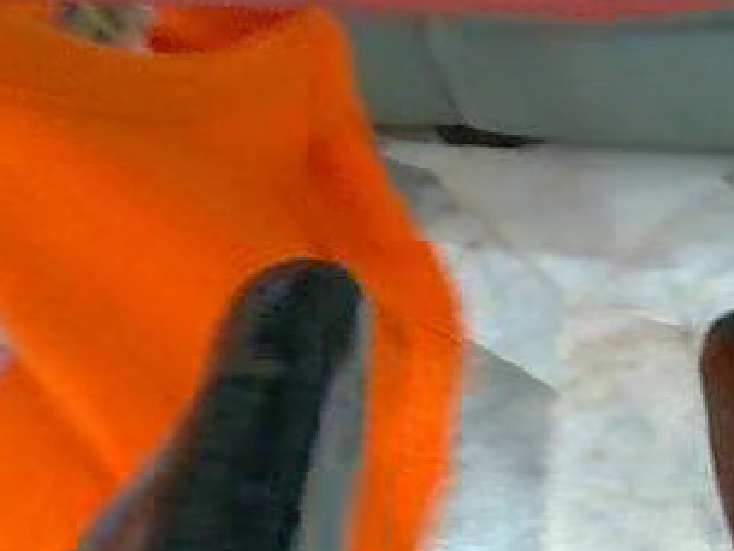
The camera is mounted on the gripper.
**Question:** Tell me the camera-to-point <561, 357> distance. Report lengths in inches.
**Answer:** 37.7 inches.

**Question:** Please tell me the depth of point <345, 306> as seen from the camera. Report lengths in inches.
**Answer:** 3.5 inches.

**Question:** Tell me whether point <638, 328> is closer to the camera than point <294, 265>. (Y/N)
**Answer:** N.

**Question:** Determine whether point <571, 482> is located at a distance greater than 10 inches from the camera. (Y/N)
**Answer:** Y.

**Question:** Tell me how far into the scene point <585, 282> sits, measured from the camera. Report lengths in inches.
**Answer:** 39.9 inches.

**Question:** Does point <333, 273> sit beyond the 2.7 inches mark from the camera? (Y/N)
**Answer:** Y.

